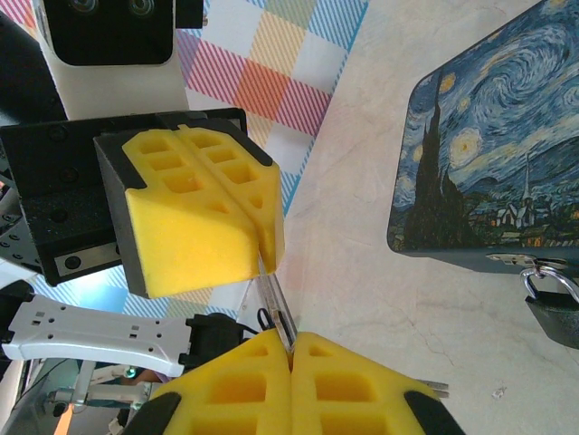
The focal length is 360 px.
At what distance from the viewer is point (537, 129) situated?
0.159 metres

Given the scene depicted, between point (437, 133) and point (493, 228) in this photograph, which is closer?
point (493, 228)

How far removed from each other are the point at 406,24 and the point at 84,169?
466 mm

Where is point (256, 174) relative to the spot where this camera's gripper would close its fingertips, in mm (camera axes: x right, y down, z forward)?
(-11, -49, 23)

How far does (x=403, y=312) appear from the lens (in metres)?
0.318

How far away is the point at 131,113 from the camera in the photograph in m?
0.148

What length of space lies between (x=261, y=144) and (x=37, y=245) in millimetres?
603

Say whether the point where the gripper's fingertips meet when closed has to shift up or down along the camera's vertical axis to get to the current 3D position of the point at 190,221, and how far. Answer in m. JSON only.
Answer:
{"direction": "up", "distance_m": 0.034}

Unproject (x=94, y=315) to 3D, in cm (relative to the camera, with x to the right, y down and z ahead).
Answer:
(-23.3, 11.8, 43.1)

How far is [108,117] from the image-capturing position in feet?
0.437

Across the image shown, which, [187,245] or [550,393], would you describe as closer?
[187,245]

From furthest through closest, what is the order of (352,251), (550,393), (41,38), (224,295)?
1. (224,295)
2. (352,251)
3. (550,393)
4. (41,38)

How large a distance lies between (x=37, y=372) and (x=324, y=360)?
3.280 ft

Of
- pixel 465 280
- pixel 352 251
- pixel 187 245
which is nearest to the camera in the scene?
pixel 187 245

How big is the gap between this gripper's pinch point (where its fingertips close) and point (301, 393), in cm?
3.1

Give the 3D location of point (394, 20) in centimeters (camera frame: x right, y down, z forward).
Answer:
(15.4, -27.8, 49.4)

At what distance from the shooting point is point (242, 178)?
11.8 cm

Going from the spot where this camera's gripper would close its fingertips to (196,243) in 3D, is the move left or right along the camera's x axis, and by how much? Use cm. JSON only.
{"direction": "left", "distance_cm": 2.5}

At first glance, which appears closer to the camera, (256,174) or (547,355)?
(256,174)

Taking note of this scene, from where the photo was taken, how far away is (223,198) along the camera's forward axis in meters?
0.100

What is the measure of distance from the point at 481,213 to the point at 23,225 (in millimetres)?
275

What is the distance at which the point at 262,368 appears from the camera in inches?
2.82

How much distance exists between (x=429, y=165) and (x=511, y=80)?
6.2 centimetres

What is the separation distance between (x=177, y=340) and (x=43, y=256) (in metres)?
0.338

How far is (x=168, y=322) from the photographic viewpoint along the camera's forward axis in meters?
0.461

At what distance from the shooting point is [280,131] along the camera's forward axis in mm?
712

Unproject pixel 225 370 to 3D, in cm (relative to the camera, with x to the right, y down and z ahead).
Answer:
(-1.2, 3.0, 7.1)
